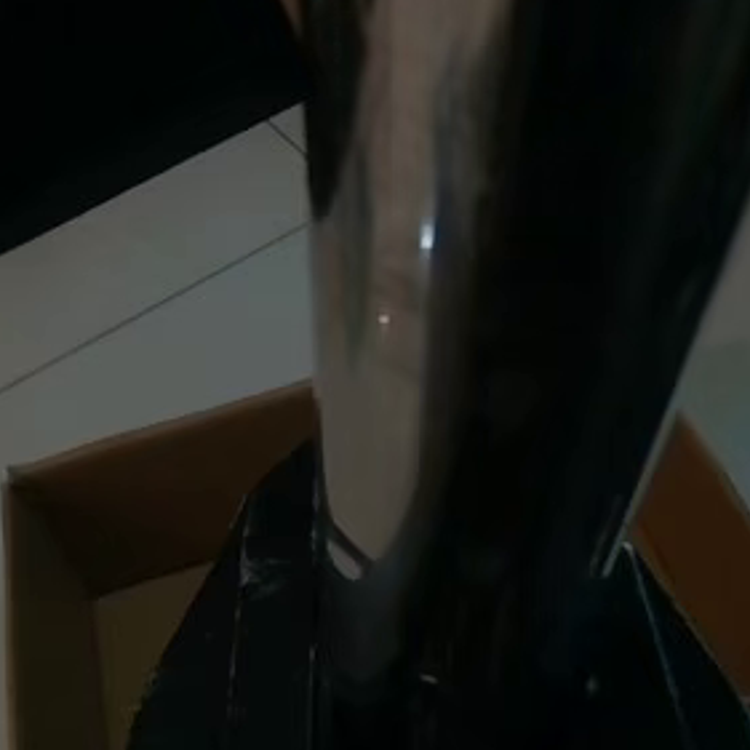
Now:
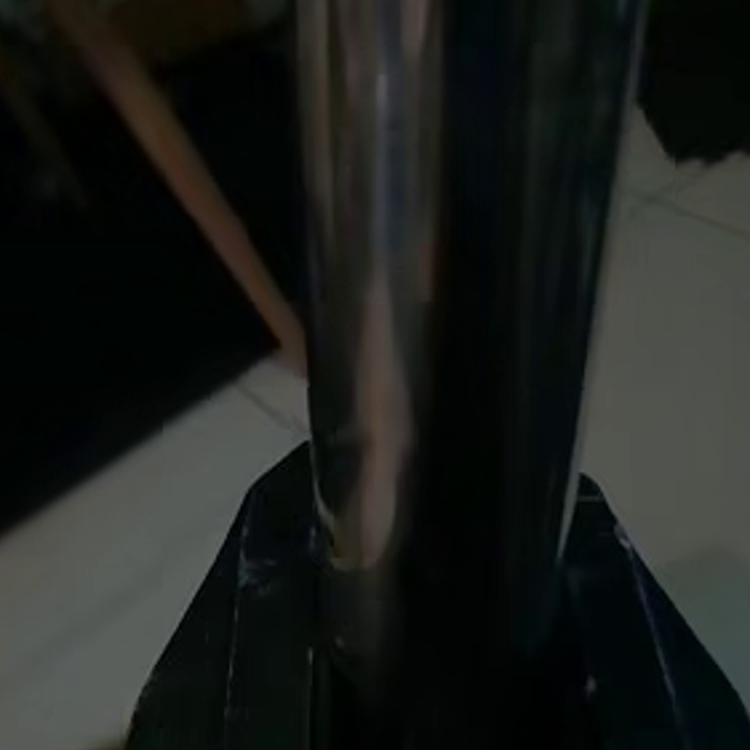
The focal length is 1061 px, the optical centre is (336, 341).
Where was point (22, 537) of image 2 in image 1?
[38, 246]
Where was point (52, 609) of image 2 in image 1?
[63, 318]
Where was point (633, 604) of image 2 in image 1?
on the gripper
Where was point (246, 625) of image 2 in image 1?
on the gripper
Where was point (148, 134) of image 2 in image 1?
out of view
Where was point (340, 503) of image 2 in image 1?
on the gripper
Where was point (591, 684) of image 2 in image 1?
on the gripper
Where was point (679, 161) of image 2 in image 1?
out of view
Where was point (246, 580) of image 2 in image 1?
on the gripper
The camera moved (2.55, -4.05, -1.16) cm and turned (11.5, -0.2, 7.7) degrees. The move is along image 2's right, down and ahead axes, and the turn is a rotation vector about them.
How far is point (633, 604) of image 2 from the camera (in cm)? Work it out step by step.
Match in image 1: it moves with the camera, so can't triangulate
Depth ≈ 7.4 cm
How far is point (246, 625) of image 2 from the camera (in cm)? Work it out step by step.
Match in image 1: it moves with the camera, so can't triangulate
Depth ≈ 7.2 cm
